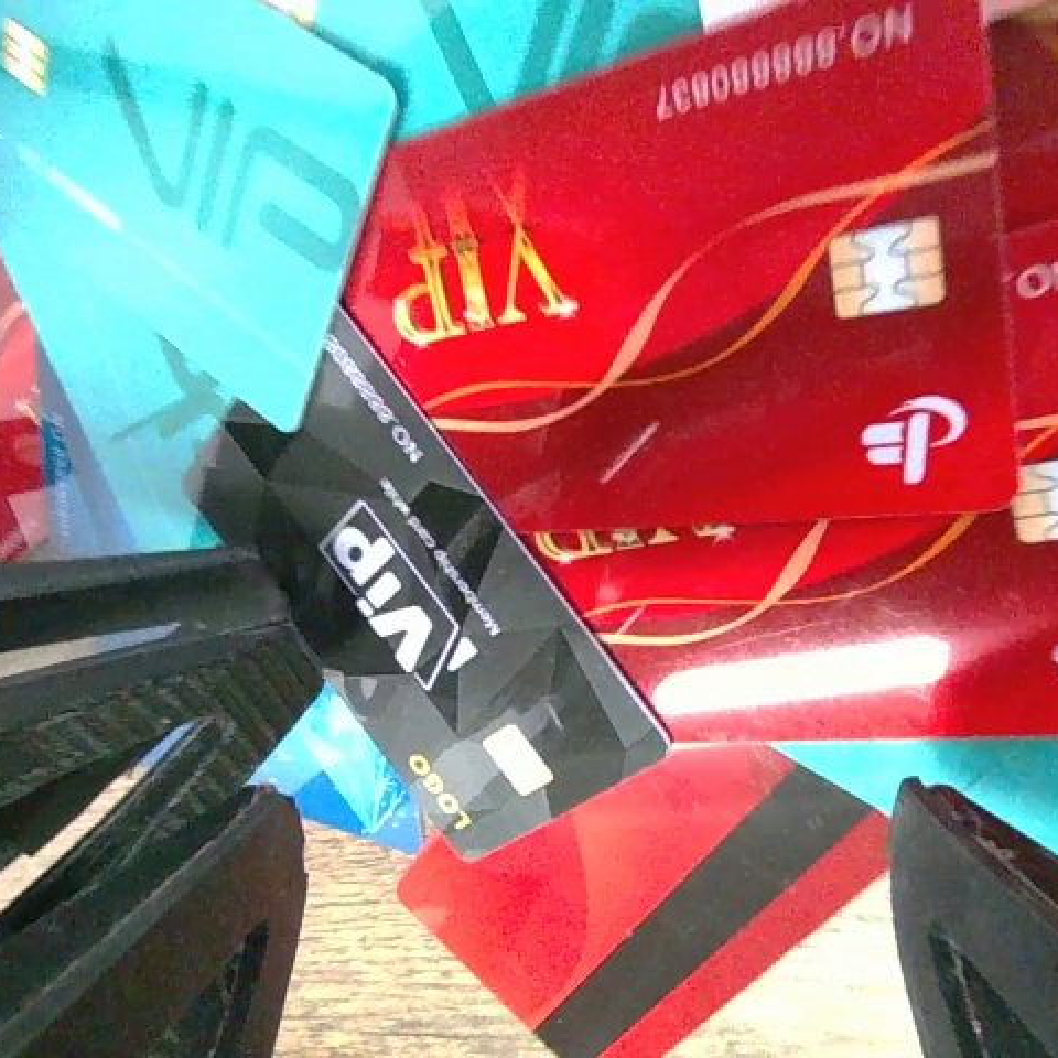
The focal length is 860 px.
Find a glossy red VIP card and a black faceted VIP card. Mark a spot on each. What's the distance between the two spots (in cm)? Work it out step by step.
Glossy red VIP card: pixel (682, 287), depth ≈ 10.1 cm
Black faceted VIP card: pixel (481, 684), depth ≈ 13.6 cm
Offset across the image ≈ 6.0 cm
Depth offset = 13.6 - 10.1 = 3.5 cm
Straight-line distance = √(offset across the image² + depth offset²) = √(6.0² + 3.5²) = 6.9 cm
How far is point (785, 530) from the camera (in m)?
0.105
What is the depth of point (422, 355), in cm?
12.2
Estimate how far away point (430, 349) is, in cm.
12.1
